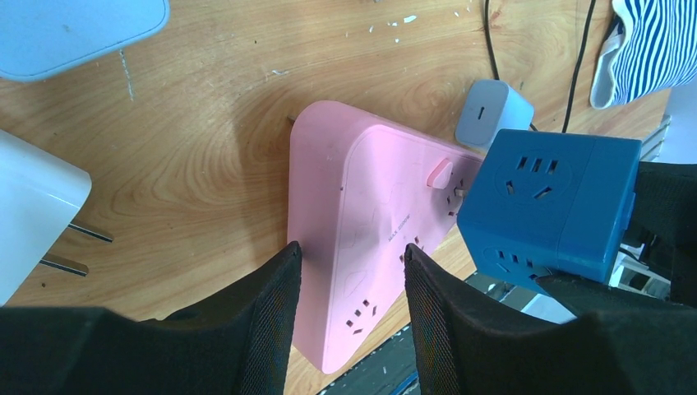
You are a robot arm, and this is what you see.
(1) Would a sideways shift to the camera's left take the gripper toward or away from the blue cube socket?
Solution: Away from
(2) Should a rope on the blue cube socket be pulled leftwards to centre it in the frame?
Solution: Yes
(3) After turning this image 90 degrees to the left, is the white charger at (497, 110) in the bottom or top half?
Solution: Top
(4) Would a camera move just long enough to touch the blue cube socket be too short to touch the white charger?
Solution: Yes
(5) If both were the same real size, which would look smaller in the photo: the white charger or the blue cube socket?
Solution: The white charger
